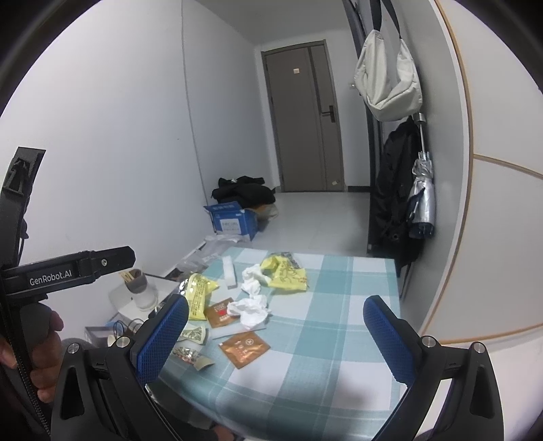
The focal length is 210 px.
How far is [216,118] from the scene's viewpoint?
155.4 centimetres

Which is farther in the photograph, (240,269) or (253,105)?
(253,105)

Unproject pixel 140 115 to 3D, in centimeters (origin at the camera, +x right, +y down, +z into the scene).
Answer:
(-77.8, -69.1, 86.9)

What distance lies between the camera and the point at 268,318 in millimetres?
357

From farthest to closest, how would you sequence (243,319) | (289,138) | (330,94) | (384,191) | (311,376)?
1. (289,138)
2. (330,94)
3. (384,191)
4. (243,319)
5. (311,376)

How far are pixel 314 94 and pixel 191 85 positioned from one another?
159.9 centimetres

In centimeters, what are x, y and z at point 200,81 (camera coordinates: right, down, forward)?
(-60.7, -123.4, 126.6)

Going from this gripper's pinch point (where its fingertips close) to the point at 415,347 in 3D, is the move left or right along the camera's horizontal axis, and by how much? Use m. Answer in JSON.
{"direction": "right", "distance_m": 0.053}

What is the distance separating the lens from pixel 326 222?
1.76 meters

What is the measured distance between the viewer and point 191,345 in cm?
31.1

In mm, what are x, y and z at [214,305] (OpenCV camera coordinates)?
(-125, 142, 397)

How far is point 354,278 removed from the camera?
0.41 metres

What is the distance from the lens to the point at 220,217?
1560 millimetres

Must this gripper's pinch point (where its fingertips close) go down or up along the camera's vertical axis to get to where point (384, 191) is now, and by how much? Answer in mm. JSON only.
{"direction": "up", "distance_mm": 163}

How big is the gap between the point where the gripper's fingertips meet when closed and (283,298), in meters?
0.28

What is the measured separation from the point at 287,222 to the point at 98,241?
149.1cm

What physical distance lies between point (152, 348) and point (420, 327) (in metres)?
0.68

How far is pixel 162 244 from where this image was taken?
1152mm

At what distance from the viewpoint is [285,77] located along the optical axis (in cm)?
214.9

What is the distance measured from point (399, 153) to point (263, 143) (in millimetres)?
2240

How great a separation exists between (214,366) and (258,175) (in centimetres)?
231.2

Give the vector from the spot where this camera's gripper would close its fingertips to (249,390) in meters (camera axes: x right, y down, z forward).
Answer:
(-0.037, 0.179, 0.102)

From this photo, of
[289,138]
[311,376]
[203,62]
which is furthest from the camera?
[289,138]

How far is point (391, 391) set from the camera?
18.6 cm

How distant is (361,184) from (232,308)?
2.53 m

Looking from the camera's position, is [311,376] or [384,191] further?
[384,191]

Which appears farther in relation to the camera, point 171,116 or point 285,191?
point 285,191
